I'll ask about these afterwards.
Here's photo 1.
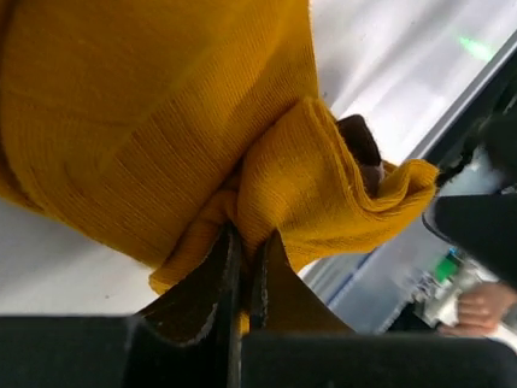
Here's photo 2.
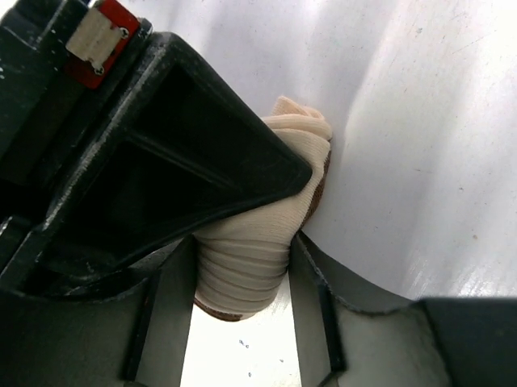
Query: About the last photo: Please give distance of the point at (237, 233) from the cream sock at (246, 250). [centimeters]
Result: roughly 0.8 cm
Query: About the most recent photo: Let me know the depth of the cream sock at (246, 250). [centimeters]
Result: Depth: 12.2 cm.
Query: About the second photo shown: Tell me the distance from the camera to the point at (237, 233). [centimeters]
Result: Approximately 12.0 cm.
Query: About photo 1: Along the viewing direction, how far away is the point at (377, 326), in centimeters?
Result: It's 70.5 cm away.
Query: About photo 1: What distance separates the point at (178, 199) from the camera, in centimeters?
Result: The depth is 12.4 cm.
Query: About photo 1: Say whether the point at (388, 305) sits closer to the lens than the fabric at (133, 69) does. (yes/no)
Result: No.
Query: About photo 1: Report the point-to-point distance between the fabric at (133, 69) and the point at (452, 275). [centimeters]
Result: About 86.7 cm.
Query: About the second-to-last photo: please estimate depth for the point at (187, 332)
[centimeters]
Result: 7.2 cm or so.
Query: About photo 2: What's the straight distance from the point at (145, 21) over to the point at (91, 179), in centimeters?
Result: Just about 3.9 cm.
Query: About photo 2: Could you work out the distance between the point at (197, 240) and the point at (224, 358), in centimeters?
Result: It comes to 8.7 cm.
